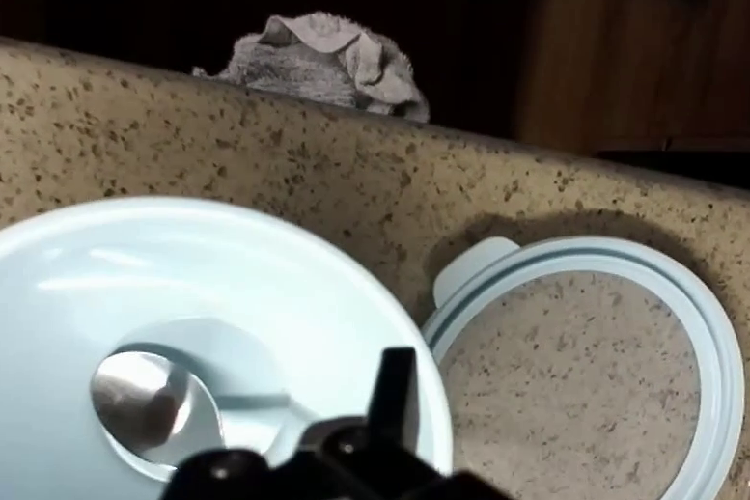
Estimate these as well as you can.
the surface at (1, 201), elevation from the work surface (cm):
0.0
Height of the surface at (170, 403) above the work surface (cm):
1.7
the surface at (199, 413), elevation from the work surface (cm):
2.0
